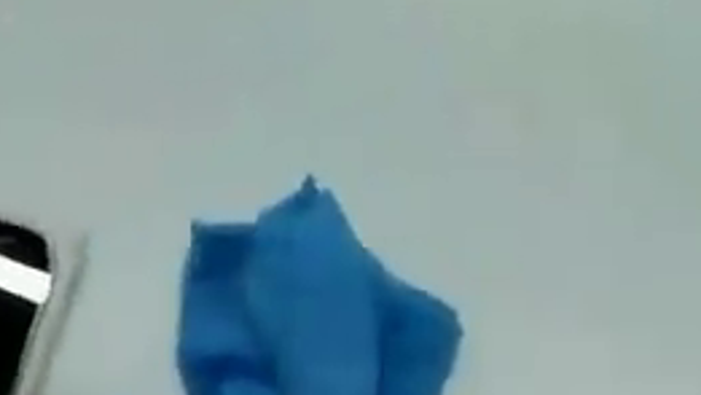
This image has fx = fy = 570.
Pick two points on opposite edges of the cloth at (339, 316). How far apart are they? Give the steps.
True span ~ 6.9 cm
Opposite edges: (183, 298), (461, 331)
Span in the image = sqrt((461 - 183)**2 + (331 - 298)**2) = 280 px
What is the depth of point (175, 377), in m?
0.16
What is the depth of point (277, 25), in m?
0.23
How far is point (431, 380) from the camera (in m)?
0.12
